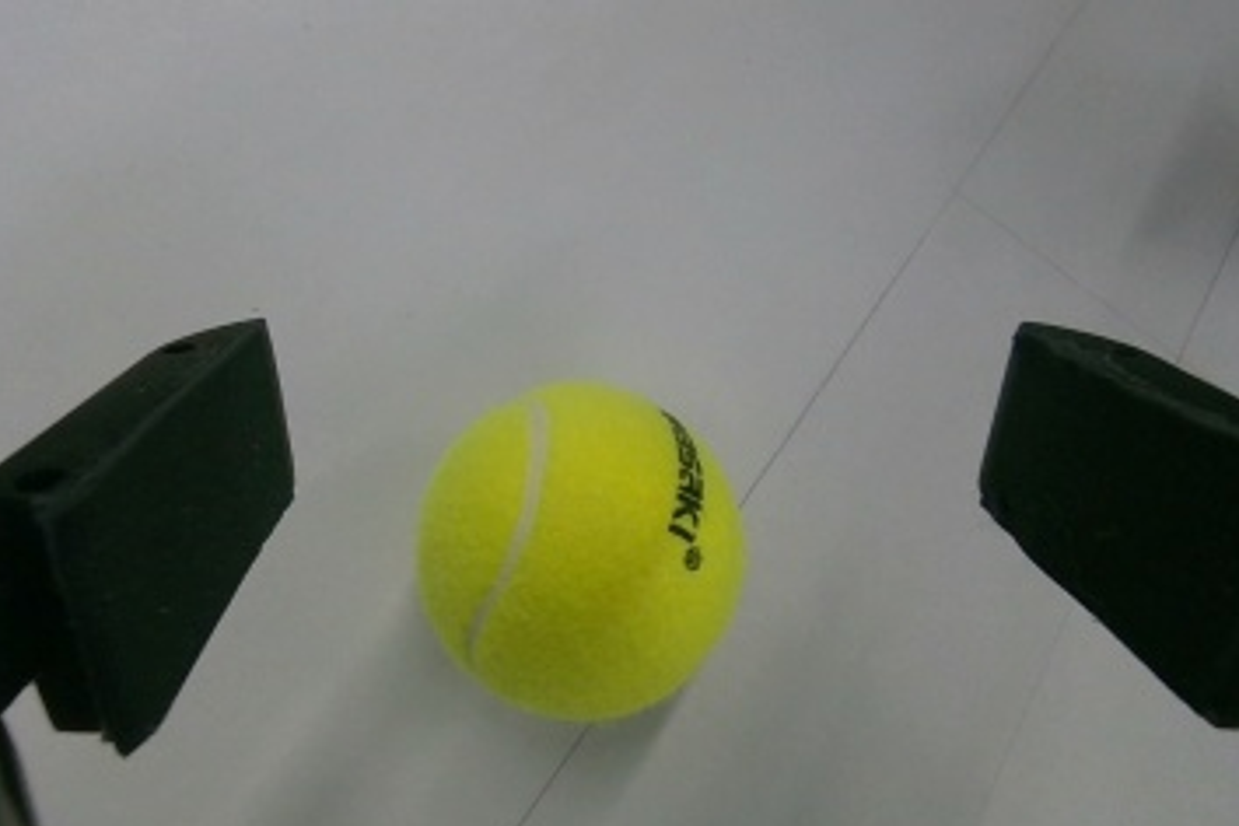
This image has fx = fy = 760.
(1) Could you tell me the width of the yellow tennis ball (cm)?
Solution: Approx. 6.0 centimeters.
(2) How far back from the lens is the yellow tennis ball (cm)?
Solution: Approx. 12.5 centimeters.
